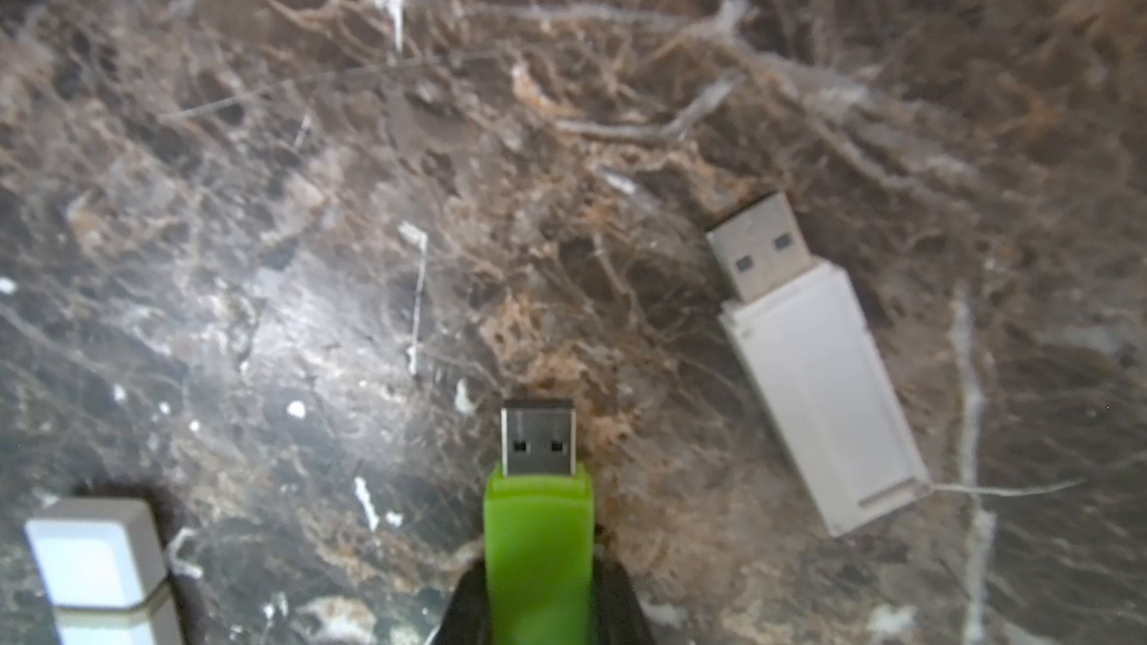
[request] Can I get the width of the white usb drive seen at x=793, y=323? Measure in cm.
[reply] Looks like 1.8 cm.
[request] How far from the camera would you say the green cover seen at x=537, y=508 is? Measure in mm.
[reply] Around 82 mm.
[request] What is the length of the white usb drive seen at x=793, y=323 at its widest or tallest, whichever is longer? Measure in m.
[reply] About 0.053 m, I think.
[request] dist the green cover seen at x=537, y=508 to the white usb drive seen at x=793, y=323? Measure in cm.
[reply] Estimated: 4.9 cm.
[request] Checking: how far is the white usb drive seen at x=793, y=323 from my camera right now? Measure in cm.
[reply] The depth is 7.5 cm.
